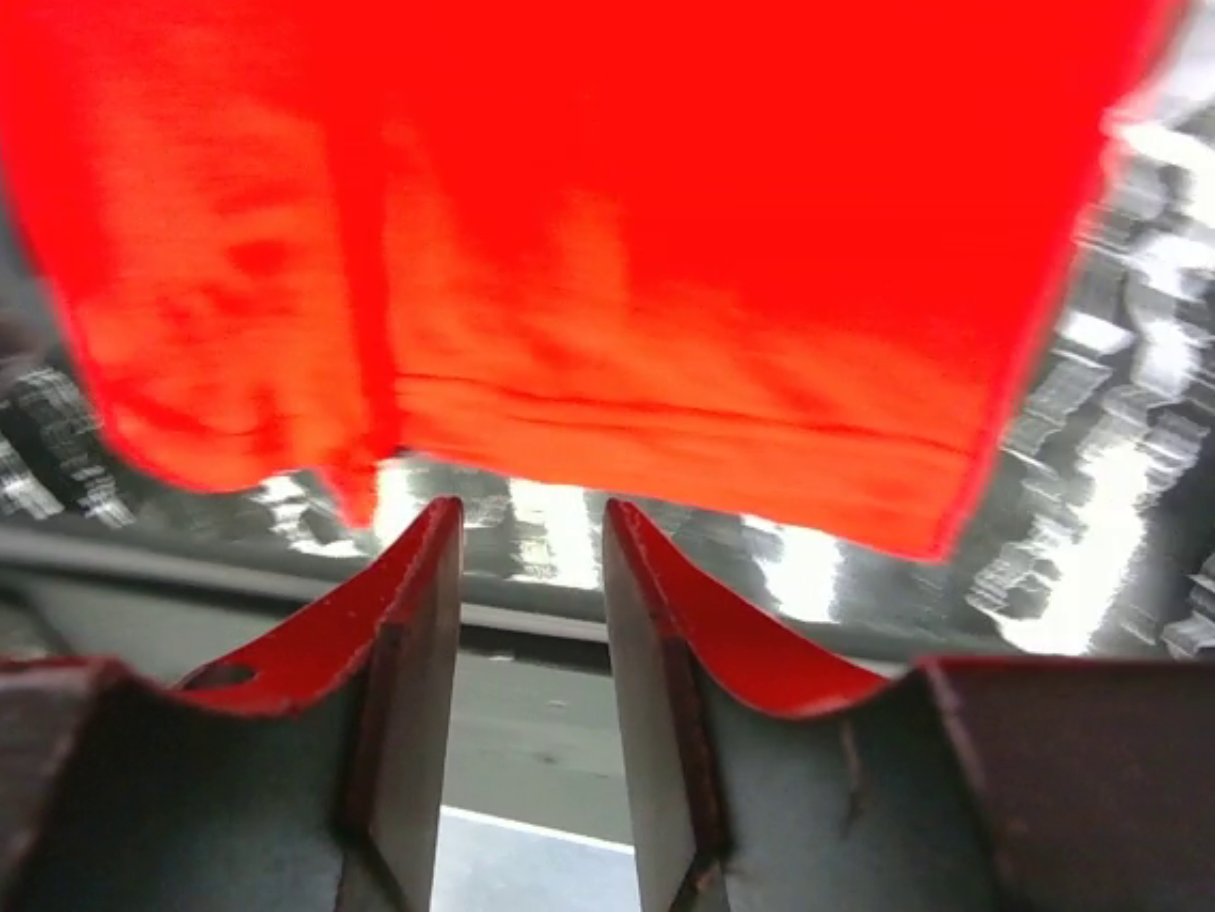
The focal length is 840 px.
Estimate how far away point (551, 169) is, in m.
0.172
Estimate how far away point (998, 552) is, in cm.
20.6
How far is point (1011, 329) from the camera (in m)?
0.168
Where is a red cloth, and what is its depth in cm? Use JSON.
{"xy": [667, 195], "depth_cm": 16.9}
